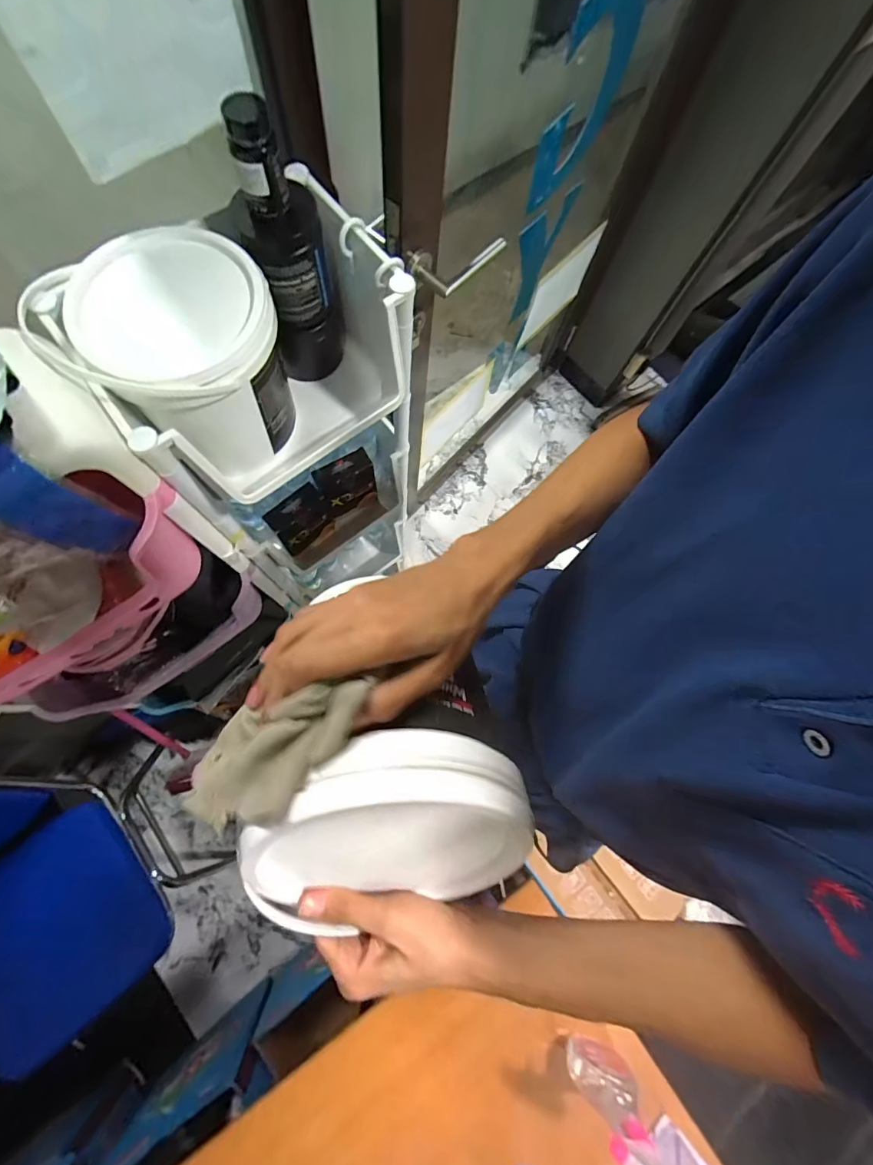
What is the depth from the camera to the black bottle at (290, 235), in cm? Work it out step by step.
Edges: (237, 92), (322, 379)
Physical size across the view ≈ 36.4 cm
Apparent size = sqrt((322 - 237)^2 + (379 - 92)^2) = 299 px
Focal length ≈ 430 px
Depth = focal length * physical size / apparent size = 430 * 36.4 / 299 = 52.3 cm
